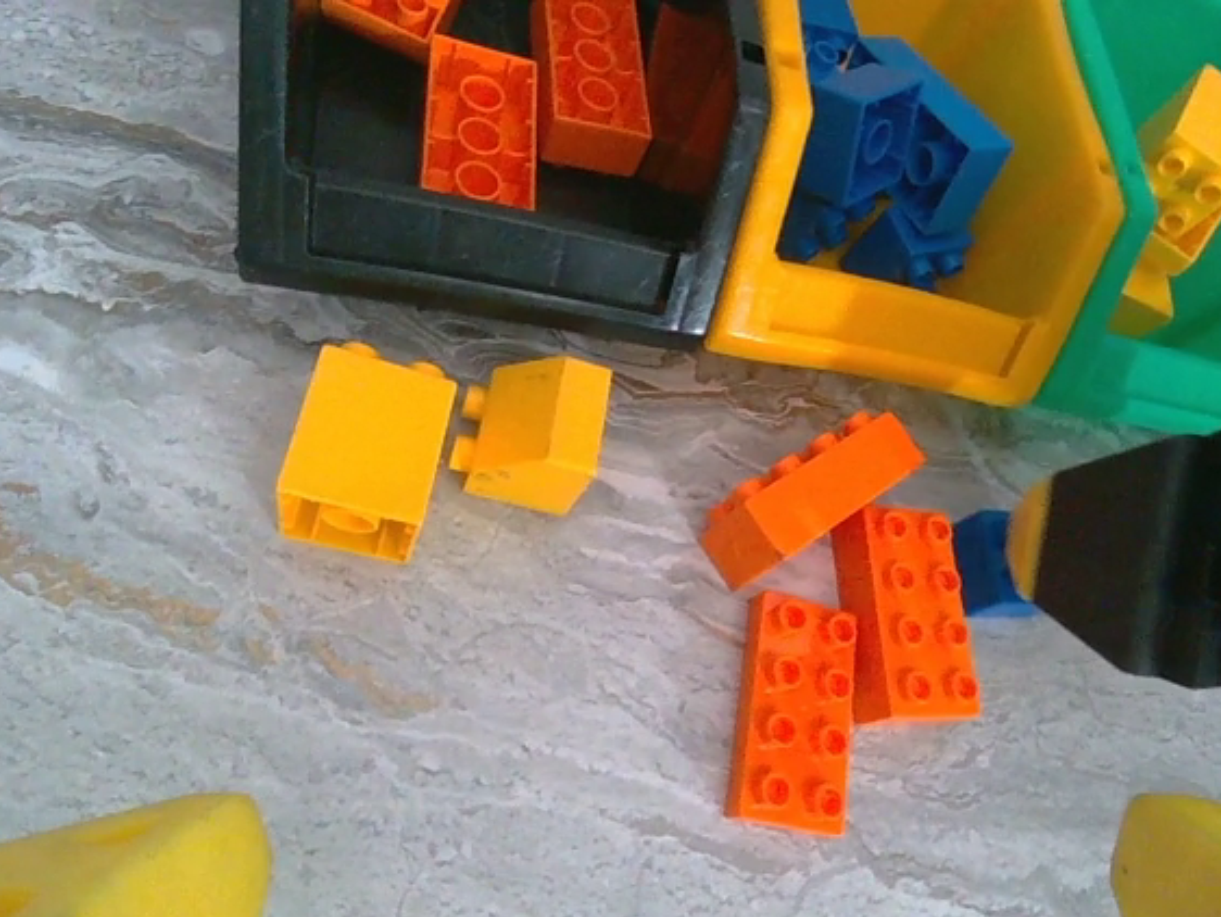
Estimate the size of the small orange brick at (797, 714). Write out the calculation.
True size ≈ 6.3 cm
Endpoints: (783, 827), (811, 603)
Size in the image = √((811 - 783)² + (827 - 603)²) = 226 px
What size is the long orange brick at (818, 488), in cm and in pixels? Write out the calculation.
True size ≈ 7.0 cm
Endpoints: (711, 556), (906, 433)
Size in the image = √((906 - 711)² + (556 - 433)²) = 231 px
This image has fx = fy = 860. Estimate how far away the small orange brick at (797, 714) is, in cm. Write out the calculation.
Distance from the camera = focal length · true size / size in the image = 860 · 6.3 / 226 = 24.0 cm
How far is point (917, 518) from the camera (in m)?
0.264
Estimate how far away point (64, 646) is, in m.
0.184
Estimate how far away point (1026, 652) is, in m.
0.287
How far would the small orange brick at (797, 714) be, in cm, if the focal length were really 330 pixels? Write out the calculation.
Distance from the camera = focal length · true size / size in the image = 330 · 6.3 / 226 = 9.2 cm
